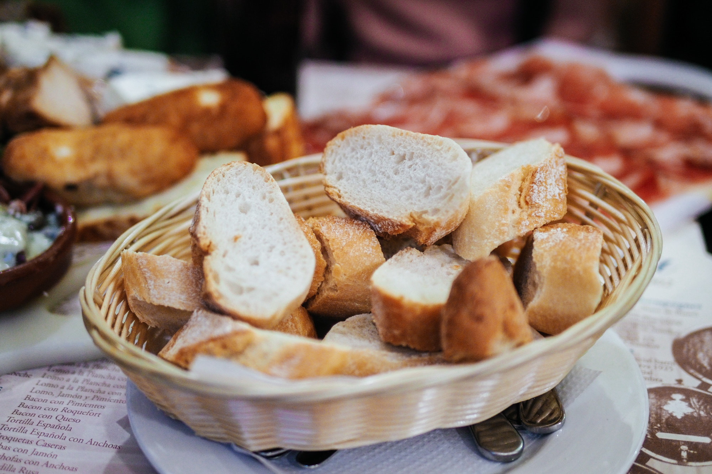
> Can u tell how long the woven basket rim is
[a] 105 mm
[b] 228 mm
b
